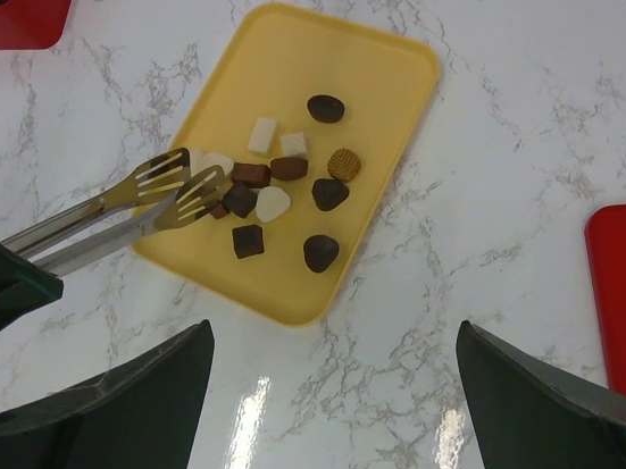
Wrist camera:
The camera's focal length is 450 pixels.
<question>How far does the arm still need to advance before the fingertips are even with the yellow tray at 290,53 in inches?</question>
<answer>15.7 in.</answer>
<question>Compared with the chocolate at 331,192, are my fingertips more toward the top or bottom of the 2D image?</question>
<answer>Bottom.</answer>
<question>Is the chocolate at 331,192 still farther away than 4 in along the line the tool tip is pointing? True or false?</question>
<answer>True.</answer>
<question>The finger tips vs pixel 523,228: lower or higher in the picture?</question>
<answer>Lower.</answer>
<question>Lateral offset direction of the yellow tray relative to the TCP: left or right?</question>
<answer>Left.</answer>
